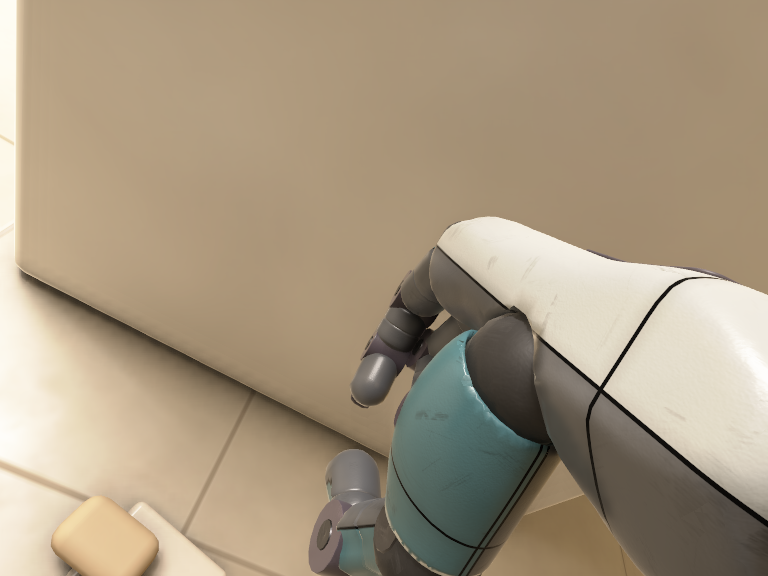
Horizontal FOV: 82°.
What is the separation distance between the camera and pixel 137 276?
1.308 ft

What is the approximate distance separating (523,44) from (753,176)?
15.1 centimetres

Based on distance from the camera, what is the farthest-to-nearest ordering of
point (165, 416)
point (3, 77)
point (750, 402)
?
point (3, 77)
point (165, 416)
point (750, 402)

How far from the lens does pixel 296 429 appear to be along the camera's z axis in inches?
19.53

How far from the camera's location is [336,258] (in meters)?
0.342

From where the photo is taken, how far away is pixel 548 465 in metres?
0.095

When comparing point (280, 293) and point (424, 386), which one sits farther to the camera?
point (280, 293)

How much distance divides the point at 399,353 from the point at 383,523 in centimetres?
10.0

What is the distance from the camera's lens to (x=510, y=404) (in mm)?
91

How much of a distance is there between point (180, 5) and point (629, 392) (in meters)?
0.291

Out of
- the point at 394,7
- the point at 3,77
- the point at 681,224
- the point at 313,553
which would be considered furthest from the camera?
the point at 3,77

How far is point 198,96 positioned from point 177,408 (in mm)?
305

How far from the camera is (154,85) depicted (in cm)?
27.9

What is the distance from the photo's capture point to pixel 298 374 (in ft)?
1.475

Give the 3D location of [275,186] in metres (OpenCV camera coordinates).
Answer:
(-0.076, -0.072, 0.310)

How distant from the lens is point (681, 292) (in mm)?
74

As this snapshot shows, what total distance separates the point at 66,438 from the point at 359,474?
0.343 meters

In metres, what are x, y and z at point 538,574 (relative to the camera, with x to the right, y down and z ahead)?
(0.196, 0.363, 0.557)

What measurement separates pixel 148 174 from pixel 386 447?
14.61 inches

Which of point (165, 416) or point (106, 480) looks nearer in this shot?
point (106, 480)

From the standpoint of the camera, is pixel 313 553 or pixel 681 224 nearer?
pixel 313 553

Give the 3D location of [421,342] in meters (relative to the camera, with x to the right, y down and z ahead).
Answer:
(0.018, 0.026, 0.211)

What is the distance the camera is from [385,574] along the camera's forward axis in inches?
4.47
